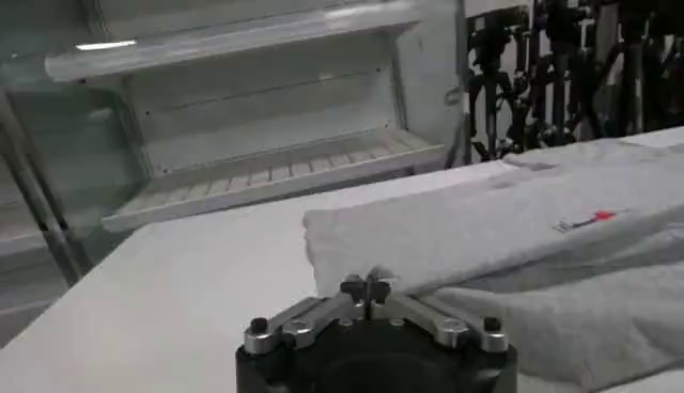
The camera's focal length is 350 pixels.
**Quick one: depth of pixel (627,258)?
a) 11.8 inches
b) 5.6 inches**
a

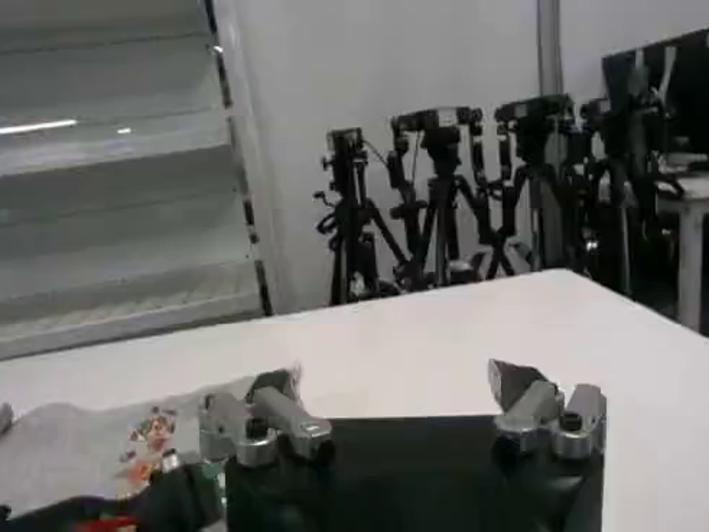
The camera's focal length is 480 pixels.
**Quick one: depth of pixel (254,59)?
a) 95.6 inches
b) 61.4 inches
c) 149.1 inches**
b

